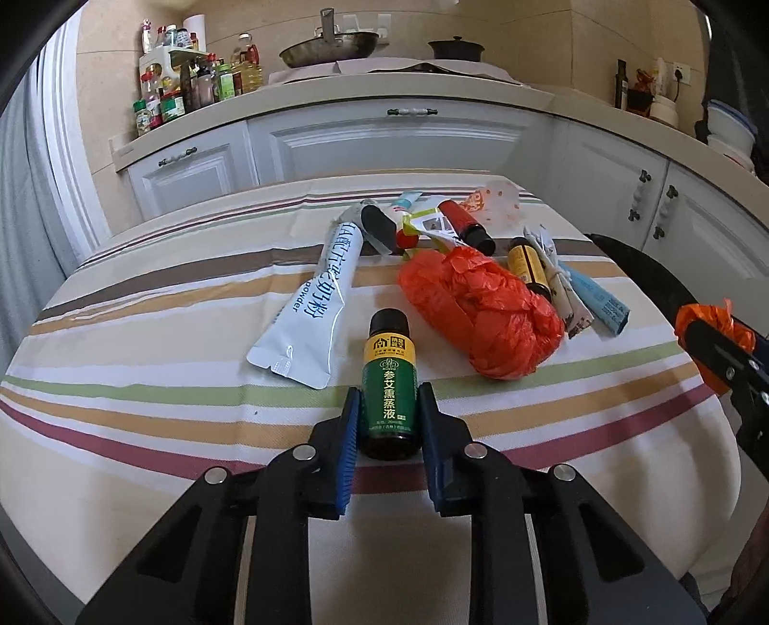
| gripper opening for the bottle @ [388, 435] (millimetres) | 22 |
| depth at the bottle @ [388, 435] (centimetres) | 9.8 |
